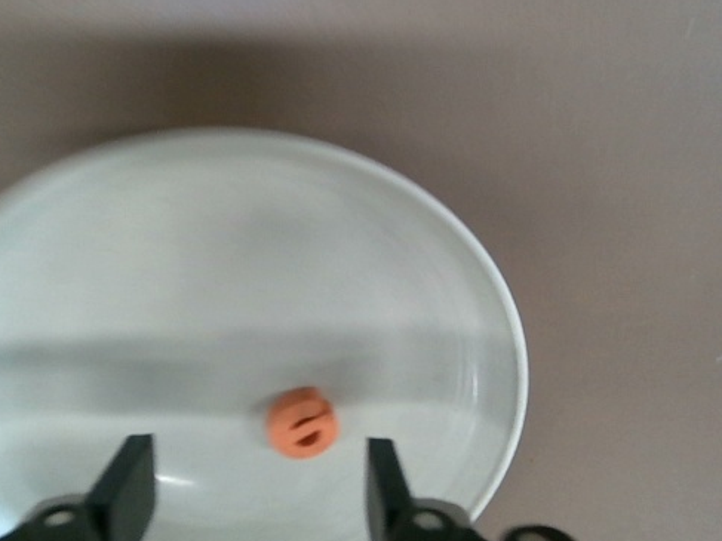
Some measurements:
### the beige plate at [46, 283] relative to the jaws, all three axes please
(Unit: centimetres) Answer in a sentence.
Go 6.9 centimetres left, 4.9 centimetres up and 2.1 centimetres forward.

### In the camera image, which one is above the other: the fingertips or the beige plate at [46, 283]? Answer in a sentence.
The beige plate at [46, 283] appears above the fingertips in the camera image.

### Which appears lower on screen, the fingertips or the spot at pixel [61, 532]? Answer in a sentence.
In the image, the spot at pixel [61, 532] appears lower than the fingertips.

